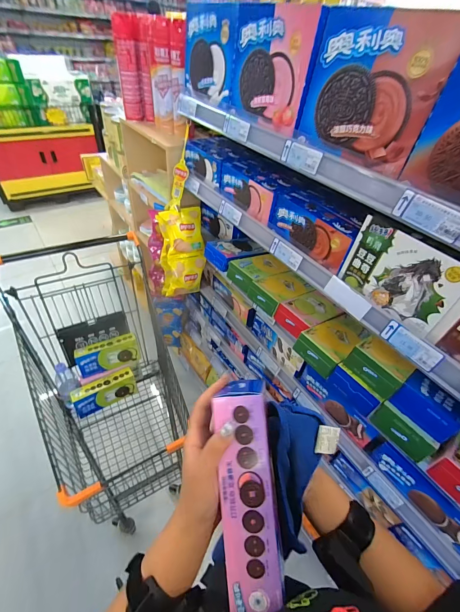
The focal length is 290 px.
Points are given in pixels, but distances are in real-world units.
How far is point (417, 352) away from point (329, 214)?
31.0 centimetres

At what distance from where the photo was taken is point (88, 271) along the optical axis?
38.90 inches

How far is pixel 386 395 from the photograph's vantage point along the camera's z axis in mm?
510

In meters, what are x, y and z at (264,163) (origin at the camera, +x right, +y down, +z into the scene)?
(0.097, -0.396, 0.793)

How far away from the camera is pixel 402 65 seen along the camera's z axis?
0.38 meters

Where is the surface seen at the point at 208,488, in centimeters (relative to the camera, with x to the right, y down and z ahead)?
(-2.1, 17.8, 27.8)

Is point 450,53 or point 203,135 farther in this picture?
point 203,135

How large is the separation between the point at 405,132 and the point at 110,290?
0.95 m

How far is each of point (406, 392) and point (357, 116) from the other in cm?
45.7

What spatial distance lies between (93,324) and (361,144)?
98.2 cm

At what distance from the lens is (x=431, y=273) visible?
1.420ft

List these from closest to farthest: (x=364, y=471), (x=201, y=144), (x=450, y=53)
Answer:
1. (x=450, y=53)
2. (x=364, y=471)
3. (x=201, y=144)

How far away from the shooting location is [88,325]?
3.423 ft

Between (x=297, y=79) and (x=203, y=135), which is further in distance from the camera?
(x=203, y=135)

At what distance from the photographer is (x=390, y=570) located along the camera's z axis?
13.40 inches

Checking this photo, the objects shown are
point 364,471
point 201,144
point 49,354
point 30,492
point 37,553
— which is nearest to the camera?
point 364,471

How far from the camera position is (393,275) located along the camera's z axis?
48.2 centimetres

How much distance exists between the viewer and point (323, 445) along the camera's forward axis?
13.09 inches

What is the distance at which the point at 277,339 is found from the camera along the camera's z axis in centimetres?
83.8

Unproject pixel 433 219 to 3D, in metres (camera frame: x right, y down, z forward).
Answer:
(0.278, -0.118, 0.390)

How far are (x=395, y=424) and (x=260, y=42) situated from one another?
752mm

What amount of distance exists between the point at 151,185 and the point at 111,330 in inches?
23.45

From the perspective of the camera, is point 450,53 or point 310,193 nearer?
point 450,53
